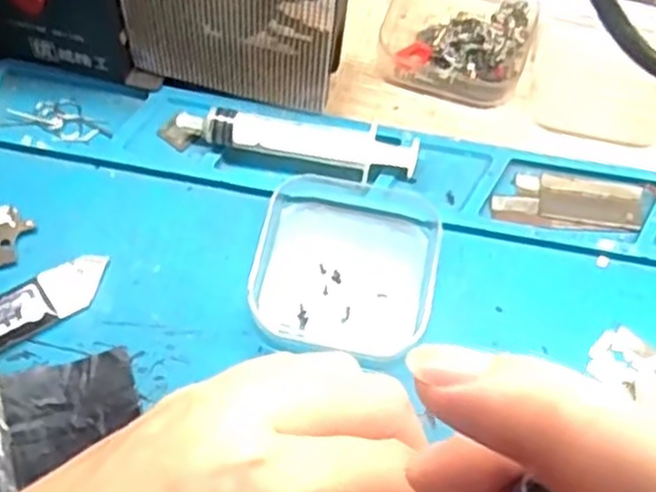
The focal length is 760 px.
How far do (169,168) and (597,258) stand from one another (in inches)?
6.60

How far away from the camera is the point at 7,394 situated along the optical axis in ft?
0.821

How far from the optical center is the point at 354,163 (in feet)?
0.985

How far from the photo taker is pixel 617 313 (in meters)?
0.280

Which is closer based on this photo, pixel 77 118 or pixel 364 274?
pixel 364 274

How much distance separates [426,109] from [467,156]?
0.035 m

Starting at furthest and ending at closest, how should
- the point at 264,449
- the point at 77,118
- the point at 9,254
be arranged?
the point at 77,118 → the point at 9,254 → the point at 264,449

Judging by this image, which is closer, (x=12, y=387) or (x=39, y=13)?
(x=12, y=387)

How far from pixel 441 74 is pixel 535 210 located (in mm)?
71

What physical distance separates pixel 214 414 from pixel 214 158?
14.5 centimetres

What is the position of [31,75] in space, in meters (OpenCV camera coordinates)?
(-0.122, -0.068, 0.321)

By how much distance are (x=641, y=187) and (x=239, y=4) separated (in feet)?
0.546

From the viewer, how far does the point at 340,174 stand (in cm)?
30.1

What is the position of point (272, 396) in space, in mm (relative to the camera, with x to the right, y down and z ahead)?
(-14, 39, 195)

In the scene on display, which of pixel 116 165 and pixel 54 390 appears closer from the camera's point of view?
pixel 54 390

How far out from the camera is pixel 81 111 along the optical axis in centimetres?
31.5

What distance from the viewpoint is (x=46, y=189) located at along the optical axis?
294 mm

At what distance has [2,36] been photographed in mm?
313

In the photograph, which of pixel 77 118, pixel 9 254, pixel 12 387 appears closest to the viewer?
pixel 12 387

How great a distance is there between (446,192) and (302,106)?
6.7cm

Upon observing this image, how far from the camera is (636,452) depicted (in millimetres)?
103

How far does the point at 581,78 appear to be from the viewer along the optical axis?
1.117 feet

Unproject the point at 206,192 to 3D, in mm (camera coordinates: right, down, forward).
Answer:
(-47, -20, 299)
